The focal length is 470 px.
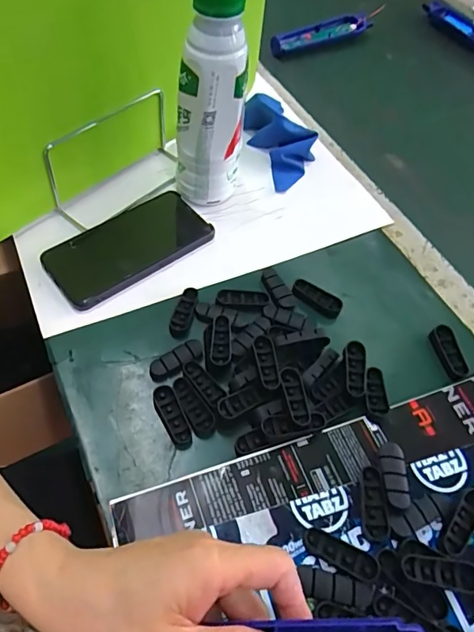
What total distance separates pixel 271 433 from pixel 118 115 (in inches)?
13.15

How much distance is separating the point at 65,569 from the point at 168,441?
13.2cm

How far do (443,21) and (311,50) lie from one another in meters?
0.235

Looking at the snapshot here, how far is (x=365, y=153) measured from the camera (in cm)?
60.0

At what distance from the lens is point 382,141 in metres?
0.614

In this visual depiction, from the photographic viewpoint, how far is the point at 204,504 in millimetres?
328

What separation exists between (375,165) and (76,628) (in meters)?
0.552

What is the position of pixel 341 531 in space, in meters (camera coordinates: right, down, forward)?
(0.069, 0.145, 0.330)

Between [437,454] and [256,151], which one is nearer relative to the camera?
[437,454]

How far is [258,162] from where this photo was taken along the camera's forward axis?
21.42 inches

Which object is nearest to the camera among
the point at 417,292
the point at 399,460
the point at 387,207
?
the point at 399,460

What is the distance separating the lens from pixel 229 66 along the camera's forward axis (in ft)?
1.233

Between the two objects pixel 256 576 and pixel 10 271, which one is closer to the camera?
pixel 256 576

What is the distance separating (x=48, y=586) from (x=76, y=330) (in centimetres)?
21.6

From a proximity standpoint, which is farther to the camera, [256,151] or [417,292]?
[256,151]

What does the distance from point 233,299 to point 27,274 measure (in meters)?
0.192

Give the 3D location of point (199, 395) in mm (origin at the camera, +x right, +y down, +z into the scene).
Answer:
(-31, 62, 371)

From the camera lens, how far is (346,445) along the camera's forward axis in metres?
0.366

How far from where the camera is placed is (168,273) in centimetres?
45.0

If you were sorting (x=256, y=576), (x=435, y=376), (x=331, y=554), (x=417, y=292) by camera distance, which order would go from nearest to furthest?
(x=256, y=576) < (x=331, y=554) < (x=435, y=376) < (x=417, y=292)

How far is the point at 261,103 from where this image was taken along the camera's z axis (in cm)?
53.2

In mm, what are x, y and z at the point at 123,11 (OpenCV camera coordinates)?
(-86, -230, 342)

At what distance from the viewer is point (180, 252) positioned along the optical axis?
17.69 inches
